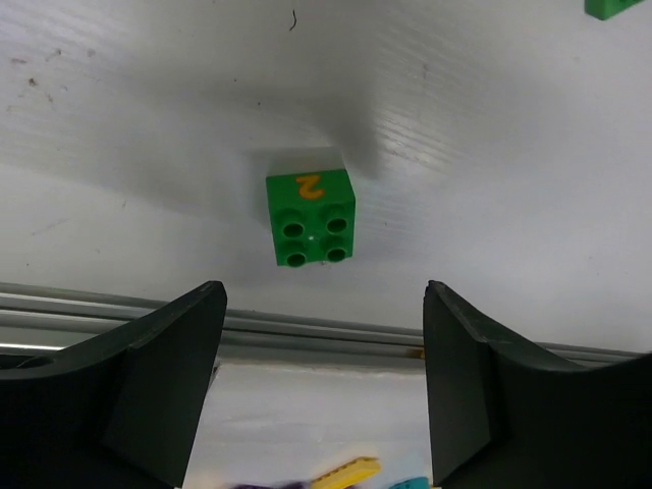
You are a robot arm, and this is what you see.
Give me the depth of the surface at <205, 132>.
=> About 13.6 centimeters from the camera.
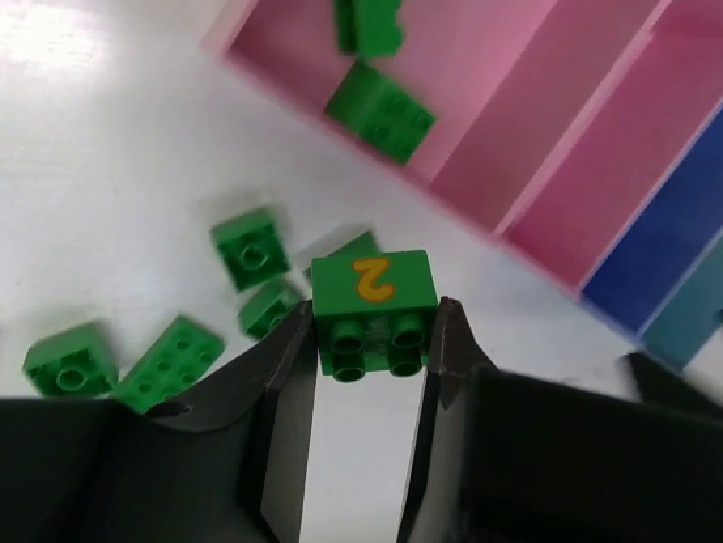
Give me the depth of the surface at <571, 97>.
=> About 24.1 centimeters from the camera.
